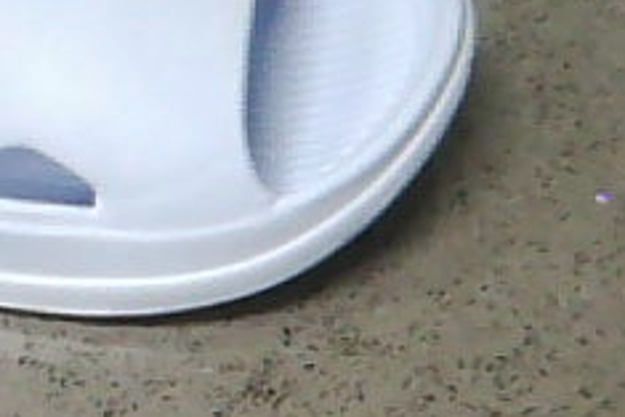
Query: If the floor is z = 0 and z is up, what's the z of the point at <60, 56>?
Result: 4.5 cm.
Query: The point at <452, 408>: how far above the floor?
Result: 0.0 cm.
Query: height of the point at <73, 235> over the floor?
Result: 2.2 cm.
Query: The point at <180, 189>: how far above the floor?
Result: 2.9 cm.
